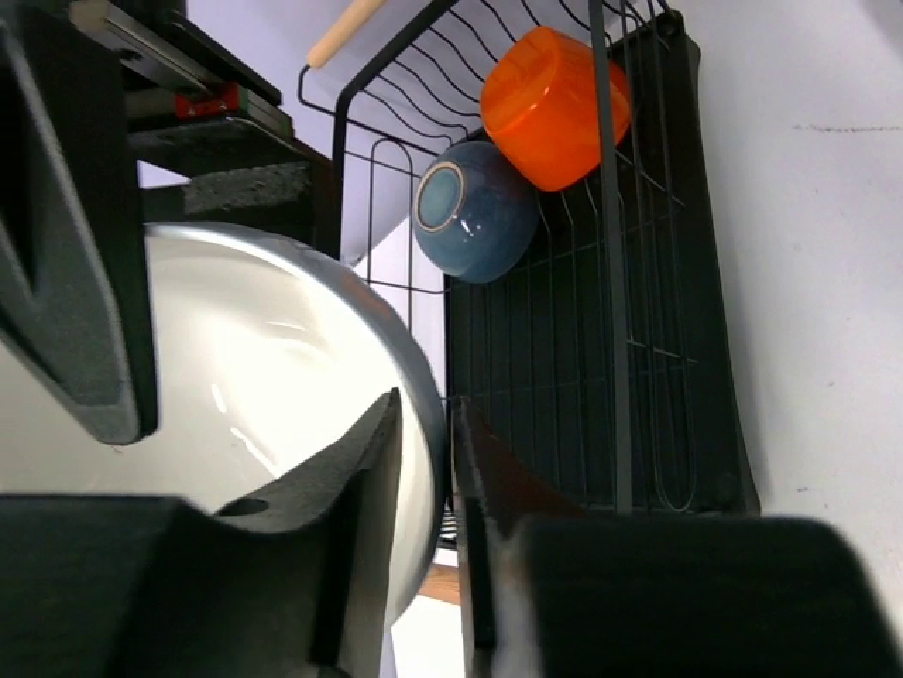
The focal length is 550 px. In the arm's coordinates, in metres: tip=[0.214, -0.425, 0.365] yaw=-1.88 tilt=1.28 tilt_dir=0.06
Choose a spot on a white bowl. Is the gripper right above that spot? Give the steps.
White bowl: at (277, 345)
Spot straight below the gripper: (836, 448)
Gap right in the picture: about -0.042 m
Gap up in the picture: about 0.021 m
Picture right, in the arm's axes = (cos(yaw), sin(yaw)) = (cos(-1.88), sin(-1.88)) = (-0.304, -0.953)
Picture up, in the arm's axes = (-sin(yaw), cos(yaw)) = (0.953, -0.304)
Move = gap right * picture right + gap up * picture up = -0.042 * (-0.304, -0.953) + 0.021 * (0.953, -0.304) = (0.033, 0.034) m
New position = tip + move = (0.214, -0.425) + (0.033, 0.034) = (0.247, -0.391) m
Length of the move = sqrt(0.033^2 + 0.034^2) = 0.047 m
Lined up (within 0.02 m)? 0.047 >= 0.02, so no
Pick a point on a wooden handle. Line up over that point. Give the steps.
Wooden handle: at (359, 20)
Spot straight below the gripper: (836, 448)
Gap right in the picture: about -0.242 m
Gap up in the picture: about 0.360 m
Picture right, in the arm's axes = (cos(yaw), sin(yaw)) = (cos(-1.88), sin(-1.88)) = (-0.304, -0.953)
Picture up, in the arm's axes = (-sin(yaw), cos(yaw)) = (0.953, -0.304)
Move = gap right * picture right + gap up * picture up = -0.242 * (-0.304, -0.953) + 0.360 * (0.953, -0.304) = (0.417, 0.121) m
New position = tip + move = (0.214, -0.425) + (0.417, 0.121) = (0.631, -0.304) m
Length of the move = sqrt(0.417^2 + 0.121^2) = 0.434 m
Already lined up (within 0.02 m)? 0.434 >= 0.02, so no
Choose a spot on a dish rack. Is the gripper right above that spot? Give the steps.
Dish rack: at (590, 359)
Spot straight below the gripper: (836, 448)
Gap right in the picture: about -0.165 m
Gap up in the picture: about 0.079 m
Picture right, in the arm's axes = (cos(yaw), sin(yaw)) = (cos(-1.88), sin(-1.88)) = (-0.304, -0.953)
Picture up, in the arm's axes = (-sin(yaw), cos(yaw)) = (0.953, -0.304)
Move = gap right * picture right + gap up * picture up = -0.165 * (-0.304, -0.953) + 0.079 * (0.953, -0.304) = (0.125, 0.133) m
New position = tip + move = (0.214, -0.425) + (0.125, 0.133) = (0.339, -0.292) m
Length of the move = sqrt(0.125^2 + 0.133^2) = 0.183 m
Lined up (within 0.02 m)? 0.183 >= 0.02, so no
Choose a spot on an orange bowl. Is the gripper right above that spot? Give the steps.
Orange bowl: at (538, 99)
Spot straight below the gripper: (836, 448)
Gap right in the picture: about -0.117 m
Gap up in the picture: about 0.254 m
Picture right, in the arm's axes = (cos(yaw), sin(yaw)) = (cos(-1.88), sin(-1.88)) = (-0.304, -0.953)
Picture up, in the arm's axes = (-sin(yaw), cos(yaw)) = (0.953, -0.304)
Move = gap right * picture right + gap up * picture up = -0.117 * (-0.304, -0.953) + 0.254 * (0.953, -0.304) = (0.278, 0.034) m
New position = tip + move = (0.214, -0.425) + (0.278, 0.034) = (0.492, -0.391) m
Length of the move = sqrt(0.278^2 + 0.034^2) = 0.280 m
Lined up (within 0.02 m)? 0.280 >= 0.02, so no
